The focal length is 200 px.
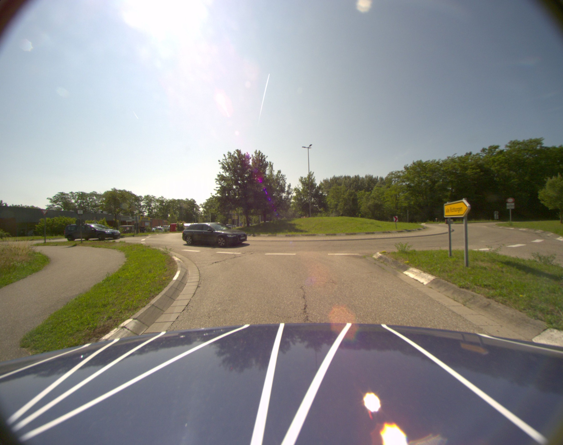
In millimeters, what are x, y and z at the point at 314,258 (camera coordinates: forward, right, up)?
(8888, 1421, -1492)

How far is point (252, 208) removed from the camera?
25.7 metres

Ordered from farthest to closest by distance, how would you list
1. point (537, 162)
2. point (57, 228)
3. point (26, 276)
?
point (537, 162), point (57, 228), point (26, 276)

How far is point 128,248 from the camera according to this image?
12.2 meters

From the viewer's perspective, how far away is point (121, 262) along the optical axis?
847cm

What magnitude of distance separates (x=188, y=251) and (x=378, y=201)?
3985cm

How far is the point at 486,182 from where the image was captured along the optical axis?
136 ft

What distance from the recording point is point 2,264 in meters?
7.11

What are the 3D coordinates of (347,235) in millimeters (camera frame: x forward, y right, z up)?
(15107, 4988, -856)

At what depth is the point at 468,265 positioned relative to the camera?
5598mm

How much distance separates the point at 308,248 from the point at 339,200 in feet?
137

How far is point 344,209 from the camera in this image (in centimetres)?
4898

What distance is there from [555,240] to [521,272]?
12.0 meters

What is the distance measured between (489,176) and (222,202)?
52.9 meters

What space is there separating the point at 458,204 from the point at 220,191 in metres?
47.8

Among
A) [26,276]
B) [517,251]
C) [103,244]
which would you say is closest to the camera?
[26,276]

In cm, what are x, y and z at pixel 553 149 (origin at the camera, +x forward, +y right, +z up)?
(4522, 6210, 1713)

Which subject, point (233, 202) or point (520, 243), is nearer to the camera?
point (520, 243)

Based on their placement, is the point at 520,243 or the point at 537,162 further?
the point at 537,162

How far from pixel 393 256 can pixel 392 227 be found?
1381 cm

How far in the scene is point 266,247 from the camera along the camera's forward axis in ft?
38.9

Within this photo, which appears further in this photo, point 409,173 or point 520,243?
point 409,173

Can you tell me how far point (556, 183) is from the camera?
24.5 meters
